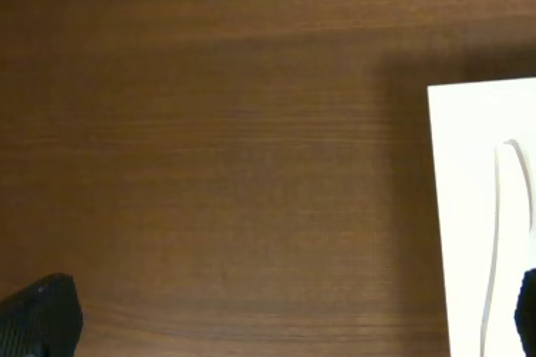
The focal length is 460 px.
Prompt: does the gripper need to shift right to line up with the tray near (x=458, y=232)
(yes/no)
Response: Yes

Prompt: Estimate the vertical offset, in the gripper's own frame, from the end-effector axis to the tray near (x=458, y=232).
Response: Down by 13.6 centimeters

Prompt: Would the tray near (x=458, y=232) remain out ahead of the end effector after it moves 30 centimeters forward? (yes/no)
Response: No

